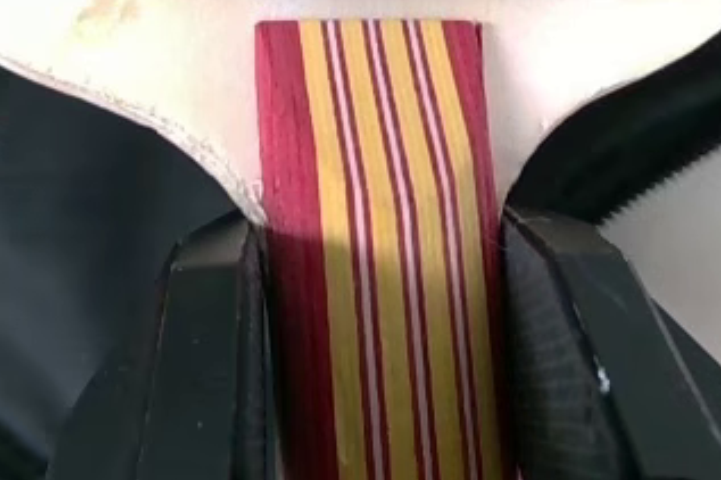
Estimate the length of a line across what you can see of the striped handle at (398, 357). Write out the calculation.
True span ≈ 2.0 cm
Endpoints: (281, 363), (497, 353)
Span in pixels = sqrt((497 - 281)^2 + (363 - 353)^2) = 216 px
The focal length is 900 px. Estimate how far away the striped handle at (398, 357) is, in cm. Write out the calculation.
Depth = focal length * true span / span in pixels = 900 * 2.0 / 216 = 8.3 cm
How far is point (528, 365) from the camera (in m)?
0.080
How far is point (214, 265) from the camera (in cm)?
7.9
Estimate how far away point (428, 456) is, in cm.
8.0
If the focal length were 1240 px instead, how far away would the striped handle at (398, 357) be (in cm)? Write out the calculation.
Depth = focal length * true span / span in pixels = 1240 * 2.0 / 216 = 11.5 cm
